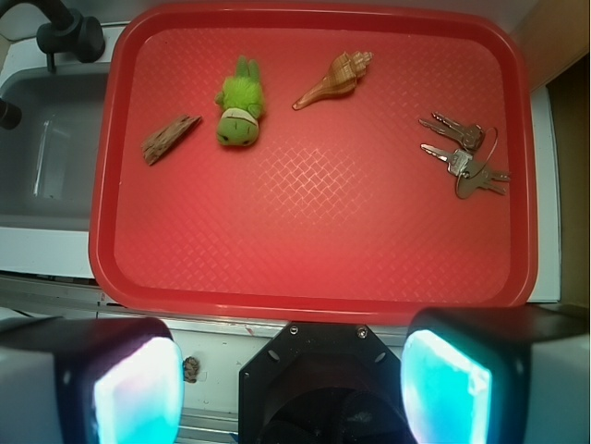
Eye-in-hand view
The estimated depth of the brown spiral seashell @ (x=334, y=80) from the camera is 277 millimeters.
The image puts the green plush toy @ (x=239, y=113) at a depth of 270 millimeters.
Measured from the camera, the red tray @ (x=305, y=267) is 281 millimeters away.
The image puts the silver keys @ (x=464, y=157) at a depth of 281 millimeters.
